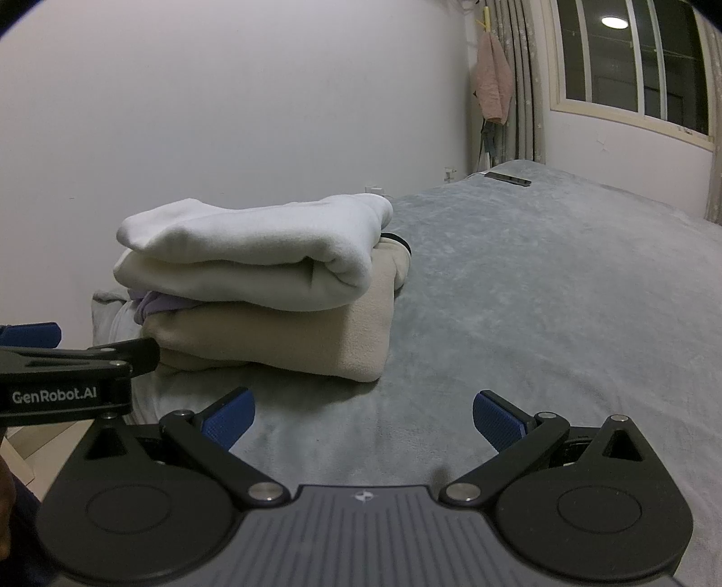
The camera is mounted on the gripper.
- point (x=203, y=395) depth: 22.5 centimetres
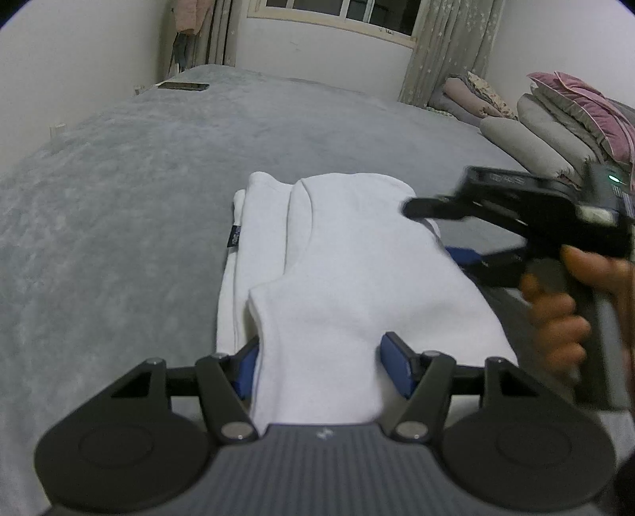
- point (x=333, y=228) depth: 20.4 centimetres
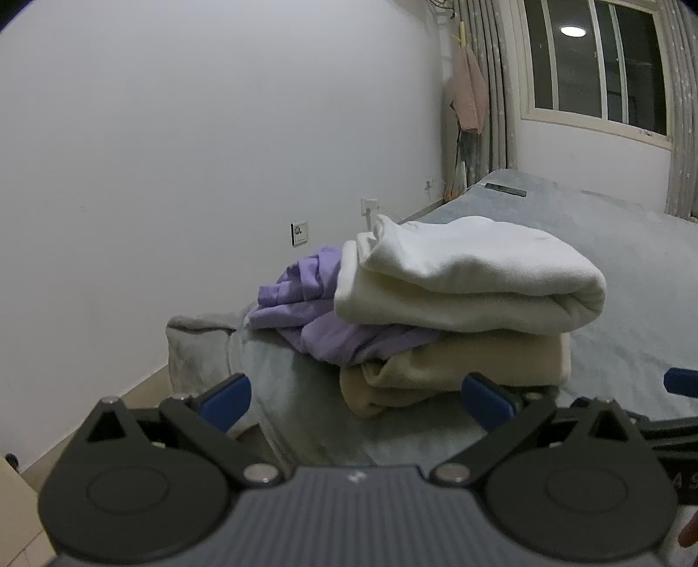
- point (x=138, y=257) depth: 76.1 centimetres
